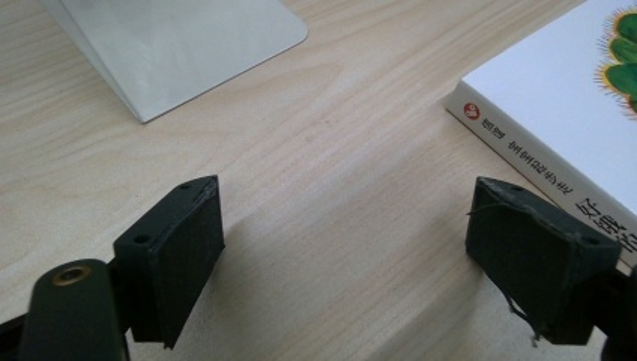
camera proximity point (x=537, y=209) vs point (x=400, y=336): Point (x=537, y=209).
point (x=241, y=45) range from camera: 14.5 centimeters.
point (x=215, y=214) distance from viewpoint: 8.8 centimeters.
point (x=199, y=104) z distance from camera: 13.0 centimeters.
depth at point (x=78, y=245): 10.4 centimeters.
